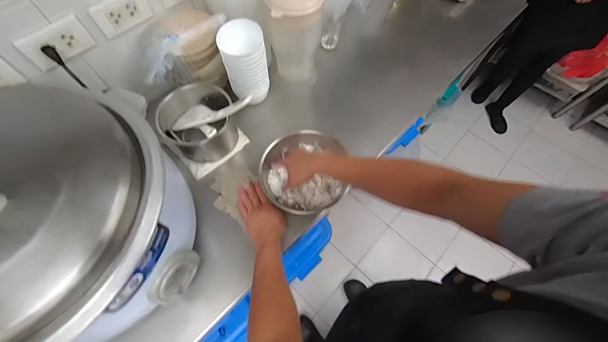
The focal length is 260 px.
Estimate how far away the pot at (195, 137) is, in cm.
66.4
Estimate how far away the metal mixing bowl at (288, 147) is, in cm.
61.3
